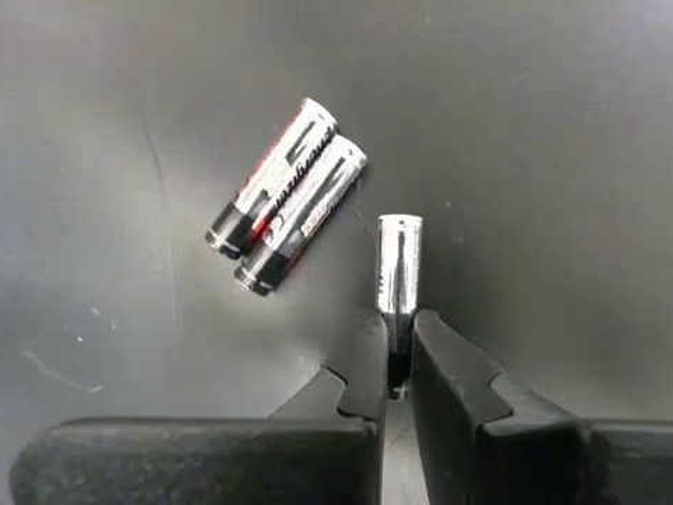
Prompt: I'm the arm. In my wrist camera, how far is the battery at (288, 160) above or below where I'm pointing?
Response: 1.6 in up.

Prompt: In this wrist-cam shot, is the battery at (288, 160) on the left or the right side of the fingers?
Response: Left.

Prompt: how far is the battery at (288, 160) in front of gripper along the direction its pointing
Response: Approx. 0.7 in.

